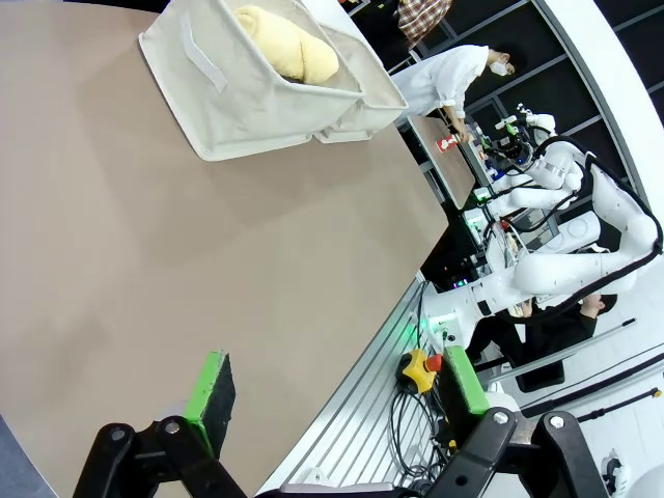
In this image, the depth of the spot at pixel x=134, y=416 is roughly 24.2 cm.
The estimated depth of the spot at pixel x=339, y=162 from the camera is 71.1 cm.
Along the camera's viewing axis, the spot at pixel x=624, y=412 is 183.3 cm out.
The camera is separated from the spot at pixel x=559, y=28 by 313.3 cm.
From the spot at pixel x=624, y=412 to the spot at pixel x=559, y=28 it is 390.0 cm.
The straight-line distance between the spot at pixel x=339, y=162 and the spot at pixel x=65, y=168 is 51.7 cm.
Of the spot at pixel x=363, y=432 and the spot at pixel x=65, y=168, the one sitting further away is the spot at pixel x=363, y=432.
